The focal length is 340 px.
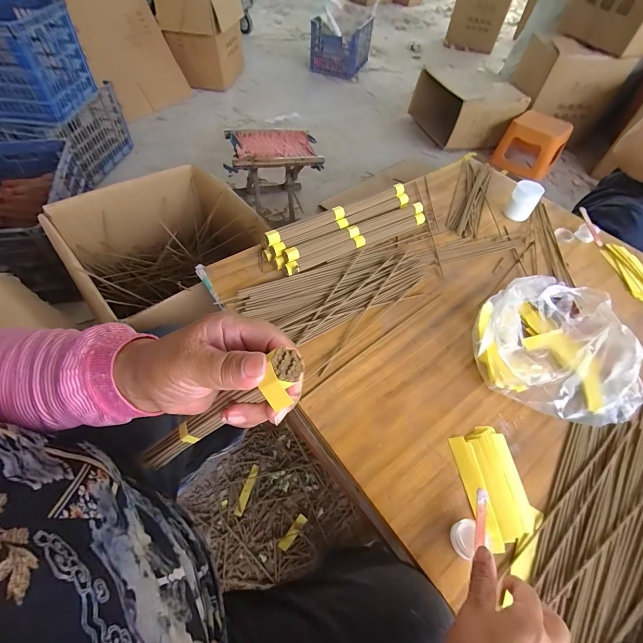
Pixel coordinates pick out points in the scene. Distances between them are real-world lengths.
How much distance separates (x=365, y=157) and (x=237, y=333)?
5.696 ft

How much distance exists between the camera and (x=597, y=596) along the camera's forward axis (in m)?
0.344

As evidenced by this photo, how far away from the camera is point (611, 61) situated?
1530mm

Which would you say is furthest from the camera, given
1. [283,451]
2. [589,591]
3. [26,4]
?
[26,4]

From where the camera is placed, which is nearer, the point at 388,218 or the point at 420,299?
the point at 420,299

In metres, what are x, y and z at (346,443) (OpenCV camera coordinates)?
(0.032, 0.156, 0.432)

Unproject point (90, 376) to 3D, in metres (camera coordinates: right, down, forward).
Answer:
(-0.165, 0.039, 0.241)

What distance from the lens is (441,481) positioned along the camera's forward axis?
0.410 metres

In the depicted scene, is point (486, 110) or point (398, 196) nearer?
point (398, 196)

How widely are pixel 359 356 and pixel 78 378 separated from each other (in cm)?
35.2

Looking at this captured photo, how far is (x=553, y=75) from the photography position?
1583mm

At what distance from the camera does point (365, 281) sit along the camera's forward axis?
58.6cm

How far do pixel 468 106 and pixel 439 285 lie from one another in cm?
141.5

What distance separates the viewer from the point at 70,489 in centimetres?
22.5

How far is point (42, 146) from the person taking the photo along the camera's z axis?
1.090m

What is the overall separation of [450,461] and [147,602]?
0.343 meters

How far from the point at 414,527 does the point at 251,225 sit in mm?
655

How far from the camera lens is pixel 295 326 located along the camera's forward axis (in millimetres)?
523

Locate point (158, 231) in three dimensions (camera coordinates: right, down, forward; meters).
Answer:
(-0.429, -0.237, 0.888)

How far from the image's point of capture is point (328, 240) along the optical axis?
2.000 feet

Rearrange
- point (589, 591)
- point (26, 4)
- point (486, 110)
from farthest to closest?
point (486, 110) > point (26, 4) > point (589, 591)

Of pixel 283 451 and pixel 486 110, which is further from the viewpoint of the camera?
pixel 486 110

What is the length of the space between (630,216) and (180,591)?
1.023 meters
